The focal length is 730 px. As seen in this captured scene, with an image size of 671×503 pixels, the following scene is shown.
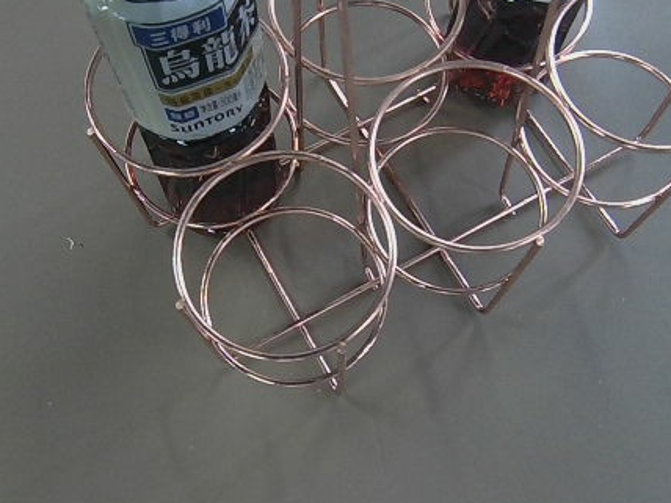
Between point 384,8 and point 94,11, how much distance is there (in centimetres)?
24.7

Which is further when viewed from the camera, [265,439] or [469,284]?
[469,284]

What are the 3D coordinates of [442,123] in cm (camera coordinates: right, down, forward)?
(6.3, -7.5, 43.1)

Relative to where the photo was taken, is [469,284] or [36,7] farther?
[36,7]

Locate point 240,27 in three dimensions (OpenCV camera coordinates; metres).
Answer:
(-0.035, -0.081, 0.268)

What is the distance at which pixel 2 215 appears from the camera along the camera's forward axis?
413mm

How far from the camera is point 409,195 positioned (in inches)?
16.24

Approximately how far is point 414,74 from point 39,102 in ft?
0.80

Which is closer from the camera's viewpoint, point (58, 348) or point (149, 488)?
point (149, 488)

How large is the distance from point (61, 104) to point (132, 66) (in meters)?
0.20

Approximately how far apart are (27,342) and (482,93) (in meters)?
0.29

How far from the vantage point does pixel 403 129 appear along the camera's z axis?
1.409ft

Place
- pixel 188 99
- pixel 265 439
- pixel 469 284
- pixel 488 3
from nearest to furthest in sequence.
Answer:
1. pixel 188 99
2. pixel 488 3
3. pixel 265 439
4. pixel 469 284

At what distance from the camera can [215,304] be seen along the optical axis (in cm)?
39.4

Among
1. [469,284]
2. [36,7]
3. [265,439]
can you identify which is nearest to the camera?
[265,439]

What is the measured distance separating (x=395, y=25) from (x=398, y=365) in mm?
211

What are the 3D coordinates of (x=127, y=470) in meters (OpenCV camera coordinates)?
(-0.105, 0.111, 0.364)

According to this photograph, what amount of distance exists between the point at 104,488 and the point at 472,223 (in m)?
0.24

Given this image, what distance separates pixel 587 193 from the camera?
41.1 centimetres

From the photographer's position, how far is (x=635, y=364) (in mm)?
381

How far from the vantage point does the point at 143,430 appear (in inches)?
14.61

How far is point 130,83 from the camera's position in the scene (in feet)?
0.91

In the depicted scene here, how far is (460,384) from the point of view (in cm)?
37.8
